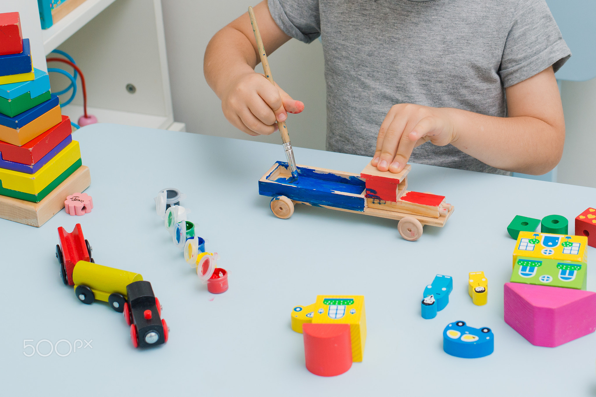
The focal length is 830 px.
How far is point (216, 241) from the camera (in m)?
0.890
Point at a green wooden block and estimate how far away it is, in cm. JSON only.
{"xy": [550, 272], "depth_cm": 76.4}
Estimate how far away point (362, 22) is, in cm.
118.0
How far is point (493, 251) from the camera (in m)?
0.860
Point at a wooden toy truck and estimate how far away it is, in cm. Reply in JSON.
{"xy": [355, 195], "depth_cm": 90.6}
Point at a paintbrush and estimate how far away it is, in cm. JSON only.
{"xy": [270, 79], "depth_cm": 97.8}
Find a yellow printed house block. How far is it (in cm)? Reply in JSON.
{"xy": [551, 260], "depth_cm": 77.7}
